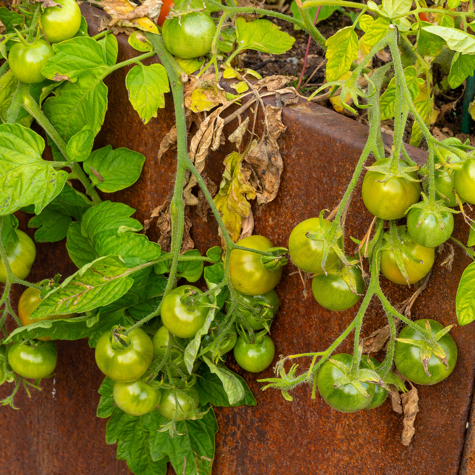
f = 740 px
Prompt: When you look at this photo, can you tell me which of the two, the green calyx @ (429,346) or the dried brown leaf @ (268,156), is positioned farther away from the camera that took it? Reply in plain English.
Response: Probably the dried brown leaf.

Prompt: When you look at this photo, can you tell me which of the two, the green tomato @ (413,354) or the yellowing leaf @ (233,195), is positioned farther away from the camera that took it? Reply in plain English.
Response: Probably the yellowing leaf.

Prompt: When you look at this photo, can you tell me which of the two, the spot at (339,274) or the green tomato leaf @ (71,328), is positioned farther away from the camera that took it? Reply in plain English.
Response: Probably the green tomato leaf @ (71,328).

